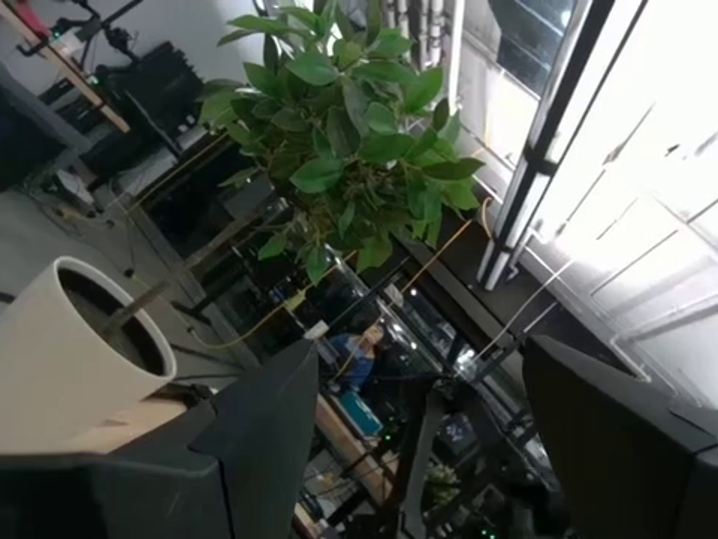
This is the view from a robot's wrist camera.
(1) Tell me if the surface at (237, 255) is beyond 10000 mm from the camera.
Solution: no
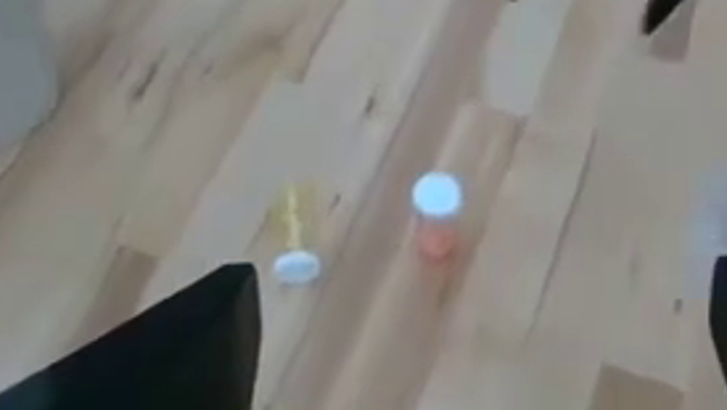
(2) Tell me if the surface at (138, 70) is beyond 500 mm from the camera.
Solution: yes
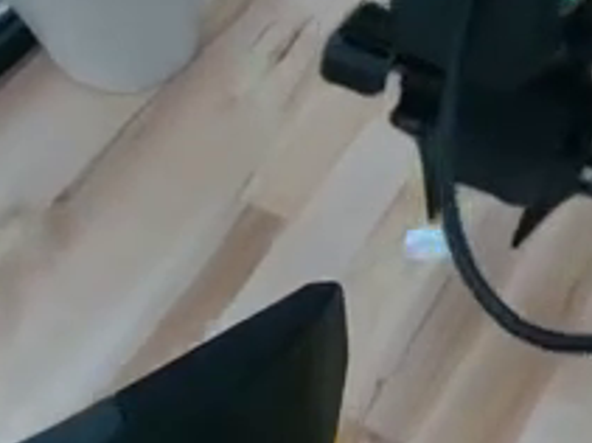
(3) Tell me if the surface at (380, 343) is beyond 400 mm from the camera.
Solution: yes
